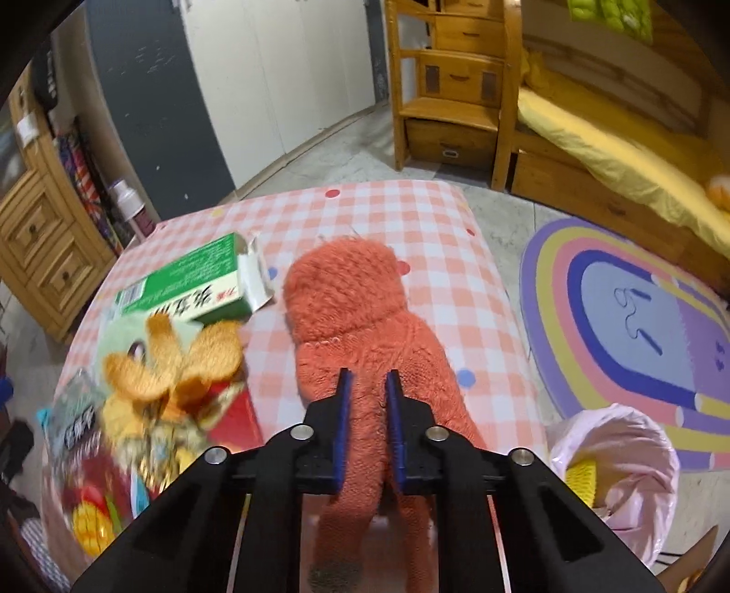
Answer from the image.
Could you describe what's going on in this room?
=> A black gripper is reaching over a table with a checked cloth, where a knitted item lies in the middle beside a box and some colourful packets. Behind it there are wooden drawers, a bed and cabinet doors, and a rug with curved bands lies on the floor to the right.
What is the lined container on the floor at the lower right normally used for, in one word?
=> Rubbish
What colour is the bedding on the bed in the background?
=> The bedding is yellow.
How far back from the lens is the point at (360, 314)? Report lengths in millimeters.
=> Maybe 145mm.
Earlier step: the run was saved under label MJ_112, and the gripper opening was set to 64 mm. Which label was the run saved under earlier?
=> MJ_112
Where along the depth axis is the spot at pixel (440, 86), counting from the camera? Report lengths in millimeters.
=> About 996mm from the camera.
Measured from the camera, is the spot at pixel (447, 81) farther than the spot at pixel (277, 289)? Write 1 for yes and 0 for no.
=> 1
